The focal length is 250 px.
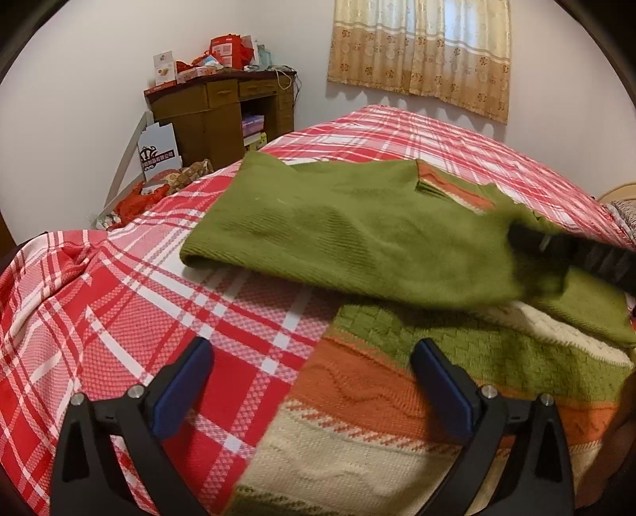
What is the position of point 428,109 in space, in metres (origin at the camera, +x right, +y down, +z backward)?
(0.962, -1.329, -1.505)

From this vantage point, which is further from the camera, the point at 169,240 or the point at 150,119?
the point at 150,119

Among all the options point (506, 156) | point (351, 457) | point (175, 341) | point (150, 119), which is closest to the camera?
point (351, 457)

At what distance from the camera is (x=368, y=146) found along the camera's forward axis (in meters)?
0.37

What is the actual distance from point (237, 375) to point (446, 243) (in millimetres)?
143

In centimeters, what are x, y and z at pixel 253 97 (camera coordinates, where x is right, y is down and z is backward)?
(-42.3, -125.6, -138.9)

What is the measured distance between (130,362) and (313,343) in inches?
3.91

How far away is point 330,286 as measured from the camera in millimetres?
121

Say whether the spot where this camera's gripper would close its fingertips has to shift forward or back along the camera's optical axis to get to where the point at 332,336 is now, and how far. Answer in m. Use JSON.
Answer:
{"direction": "back", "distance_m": 0.023}

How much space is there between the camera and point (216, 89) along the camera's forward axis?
3.476ft

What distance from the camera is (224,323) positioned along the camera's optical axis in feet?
0.38

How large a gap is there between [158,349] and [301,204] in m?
0.12

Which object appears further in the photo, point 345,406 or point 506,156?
point 506,156

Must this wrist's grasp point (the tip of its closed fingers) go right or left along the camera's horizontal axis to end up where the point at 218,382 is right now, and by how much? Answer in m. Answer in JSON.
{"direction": "left", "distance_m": 0.042}

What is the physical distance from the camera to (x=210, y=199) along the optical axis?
207mm

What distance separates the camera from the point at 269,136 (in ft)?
6.15

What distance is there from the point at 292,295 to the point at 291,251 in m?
0.02

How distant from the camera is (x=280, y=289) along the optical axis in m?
0.13

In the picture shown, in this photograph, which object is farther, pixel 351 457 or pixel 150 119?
pixel 150 119

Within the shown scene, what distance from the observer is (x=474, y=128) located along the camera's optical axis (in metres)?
1.41

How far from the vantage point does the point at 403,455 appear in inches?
2.81

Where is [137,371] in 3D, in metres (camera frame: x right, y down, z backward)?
(-0.090, 0.052, -0.093)

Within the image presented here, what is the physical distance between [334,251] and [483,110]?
2.13 meters

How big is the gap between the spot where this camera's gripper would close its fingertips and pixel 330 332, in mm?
24

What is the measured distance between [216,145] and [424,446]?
1625 mm

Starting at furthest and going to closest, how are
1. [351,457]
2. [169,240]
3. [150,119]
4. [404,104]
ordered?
1. [404,104]
2. [150,119]
3. [169,240]
4. [351,457]

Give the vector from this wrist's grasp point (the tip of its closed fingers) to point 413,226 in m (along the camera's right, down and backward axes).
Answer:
(0.066, -0.064, -0.016)
